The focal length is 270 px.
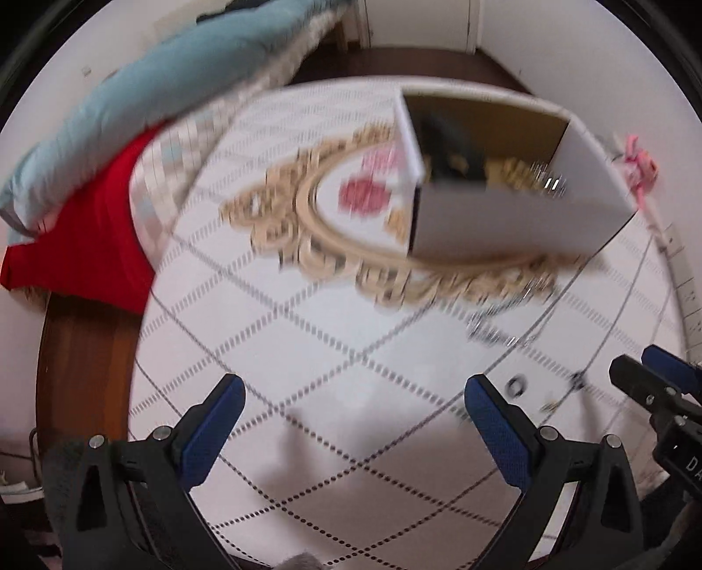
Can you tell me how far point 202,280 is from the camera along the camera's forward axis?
0.638 feet

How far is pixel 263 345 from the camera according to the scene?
6.68 inches

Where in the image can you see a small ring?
(516, 386)

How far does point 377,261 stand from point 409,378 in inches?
3.17

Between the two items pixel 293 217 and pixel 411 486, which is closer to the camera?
pixel 411 486

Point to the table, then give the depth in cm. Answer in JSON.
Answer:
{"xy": [334, 350], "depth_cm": 16.4}

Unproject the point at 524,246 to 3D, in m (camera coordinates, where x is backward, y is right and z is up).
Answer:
(-0.161, 0.121, 0.037)

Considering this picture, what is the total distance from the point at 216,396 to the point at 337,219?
155 millimetres

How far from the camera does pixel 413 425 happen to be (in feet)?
0.46

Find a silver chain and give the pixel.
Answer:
[500,333]

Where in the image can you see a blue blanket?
(145, 101)

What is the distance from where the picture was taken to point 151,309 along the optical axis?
0.621ft

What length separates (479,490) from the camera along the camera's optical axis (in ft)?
0.39

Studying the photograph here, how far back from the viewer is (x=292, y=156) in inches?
9.42

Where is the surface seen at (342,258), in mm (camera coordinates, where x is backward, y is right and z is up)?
(-188, -7, 27)

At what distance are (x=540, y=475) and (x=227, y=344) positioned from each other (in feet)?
0.61

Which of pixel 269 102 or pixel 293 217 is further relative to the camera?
pixel 269 102

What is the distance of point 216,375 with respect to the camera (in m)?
0.16

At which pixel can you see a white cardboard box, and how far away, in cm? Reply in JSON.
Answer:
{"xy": [504, 223], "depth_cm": 14.0}

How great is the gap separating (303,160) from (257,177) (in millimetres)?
49

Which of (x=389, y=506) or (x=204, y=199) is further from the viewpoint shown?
(x=204, y=199)

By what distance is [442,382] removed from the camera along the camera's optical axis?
149 millimetres
